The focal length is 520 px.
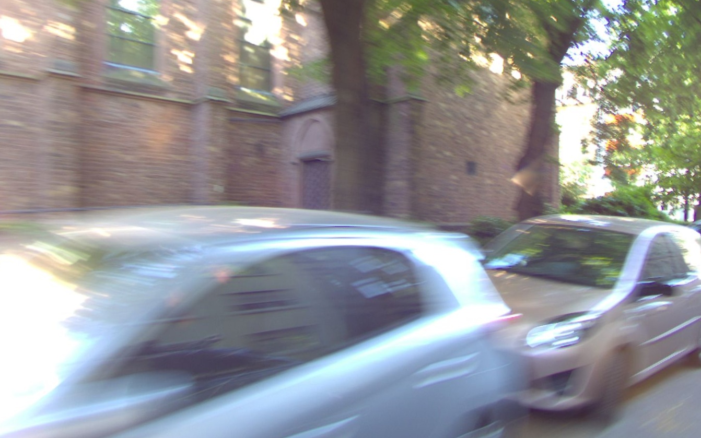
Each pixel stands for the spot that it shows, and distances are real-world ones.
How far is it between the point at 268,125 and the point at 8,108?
8.87 m

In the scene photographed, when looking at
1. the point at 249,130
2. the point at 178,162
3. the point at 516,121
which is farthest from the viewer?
the point at 516,121

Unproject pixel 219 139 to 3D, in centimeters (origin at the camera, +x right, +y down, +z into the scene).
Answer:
(-455, -265, 1784)

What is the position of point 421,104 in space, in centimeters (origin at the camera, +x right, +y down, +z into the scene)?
(238, -370, 1742)

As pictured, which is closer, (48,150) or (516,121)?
(48,150)

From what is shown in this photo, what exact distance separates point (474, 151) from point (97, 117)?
14190 millimetres

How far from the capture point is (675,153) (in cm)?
2745

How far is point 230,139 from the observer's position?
63.8 ft

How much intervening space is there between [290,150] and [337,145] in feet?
40.1

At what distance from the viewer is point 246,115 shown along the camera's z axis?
19.9 metres

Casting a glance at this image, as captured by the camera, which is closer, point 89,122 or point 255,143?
point 89,122

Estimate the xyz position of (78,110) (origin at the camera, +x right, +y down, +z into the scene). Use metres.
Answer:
(-8.50, -3.26, 15.92)

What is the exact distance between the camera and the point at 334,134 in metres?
8.56

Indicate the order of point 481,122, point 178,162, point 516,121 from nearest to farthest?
point 178,162 < point 481,122 < point 516,121

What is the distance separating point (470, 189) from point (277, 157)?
26.2 ft

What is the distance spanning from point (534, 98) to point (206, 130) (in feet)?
34.8

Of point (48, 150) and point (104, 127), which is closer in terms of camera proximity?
point (48, 150)

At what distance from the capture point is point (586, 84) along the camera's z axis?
18.0 m

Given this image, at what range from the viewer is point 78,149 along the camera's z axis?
15939 mm

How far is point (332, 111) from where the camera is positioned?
27.9 ft

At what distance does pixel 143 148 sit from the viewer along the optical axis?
17.3 meters

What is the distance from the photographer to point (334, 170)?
862 cm

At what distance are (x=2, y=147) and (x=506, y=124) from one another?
18999 mm
